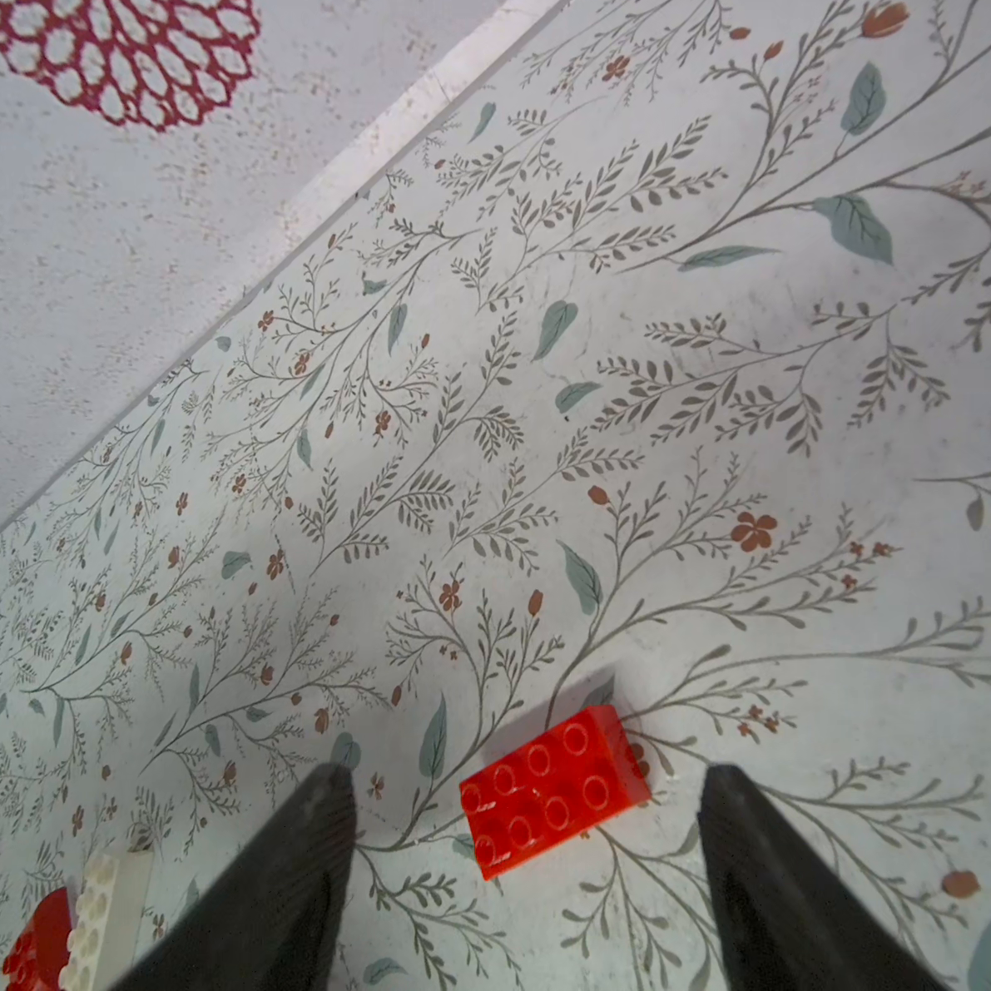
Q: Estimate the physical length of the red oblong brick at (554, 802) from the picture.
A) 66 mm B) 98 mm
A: A)
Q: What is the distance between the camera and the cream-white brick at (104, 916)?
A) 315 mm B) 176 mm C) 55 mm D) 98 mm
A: A)
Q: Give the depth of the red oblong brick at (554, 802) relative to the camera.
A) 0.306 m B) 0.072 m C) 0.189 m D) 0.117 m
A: C)
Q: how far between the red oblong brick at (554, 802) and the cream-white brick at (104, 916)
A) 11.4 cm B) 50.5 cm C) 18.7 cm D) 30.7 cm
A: D)
